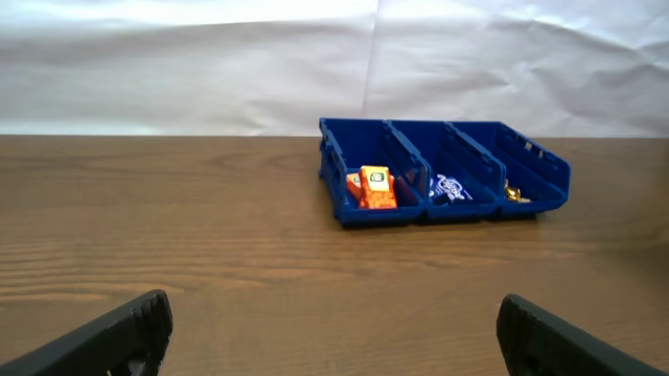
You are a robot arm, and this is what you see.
1. Measure the width of the orange box seen at 377,181 from the image. Tell me briefly.
The real width of the orange box seen at 377,181 is roughly 3.9 centimetres.
2. Can you estimate how far the orange box seen at 377,181 is from the blue tray seen at 477,151? Tell me briefly.
Straight-line distance, the blue tray seen at 477,151 to the orange box seen at 377,181: 14.2 centimetres.
